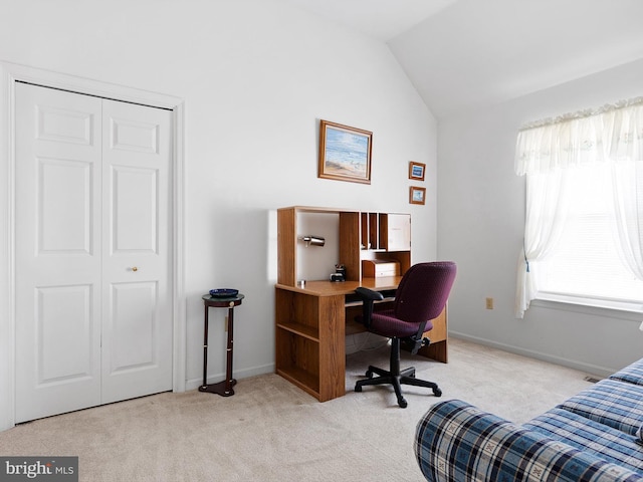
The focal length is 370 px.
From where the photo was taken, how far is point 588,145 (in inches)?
123

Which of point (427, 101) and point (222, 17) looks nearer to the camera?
point (222, 17)

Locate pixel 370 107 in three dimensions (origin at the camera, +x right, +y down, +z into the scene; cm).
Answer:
(51, -138, 388)

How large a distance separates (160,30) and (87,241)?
1562 millimetres

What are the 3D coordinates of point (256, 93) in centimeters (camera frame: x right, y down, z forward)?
(-54, -122, 310)

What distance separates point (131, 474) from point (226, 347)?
3.88ft

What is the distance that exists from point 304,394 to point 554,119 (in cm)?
319

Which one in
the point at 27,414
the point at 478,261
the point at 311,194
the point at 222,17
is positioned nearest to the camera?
the point at 27,414

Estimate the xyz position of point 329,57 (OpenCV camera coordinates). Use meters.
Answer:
(0.07, -1.73, 3.53)

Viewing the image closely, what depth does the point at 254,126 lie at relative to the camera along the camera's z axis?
3.10 metres

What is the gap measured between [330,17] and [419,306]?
9.09 ft

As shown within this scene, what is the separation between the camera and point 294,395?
270 cm

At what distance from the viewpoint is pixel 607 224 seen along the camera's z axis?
314cm

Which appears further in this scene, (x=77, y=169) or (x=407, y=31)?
(x=407, y=31)

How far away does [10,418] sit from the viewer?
2.19 meters

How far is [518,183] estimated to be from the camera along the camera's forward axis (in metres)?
3.70

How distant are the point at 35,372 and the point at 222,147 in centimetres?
194

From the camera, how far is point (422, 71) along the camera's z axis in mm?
4102

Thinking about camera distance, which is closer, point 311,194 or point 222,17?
point 222,17

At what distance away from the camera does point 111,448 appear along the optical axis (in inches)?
78.3

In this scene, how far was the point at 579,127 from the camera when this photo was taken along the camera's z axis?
3.19 metres

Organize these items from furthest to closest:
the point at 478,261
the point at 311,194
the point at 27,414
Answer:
1. the point at 478,261
2. the point at 311,194
3. the point at 27,414

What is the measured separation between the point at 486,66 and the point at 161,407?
13.3 ft
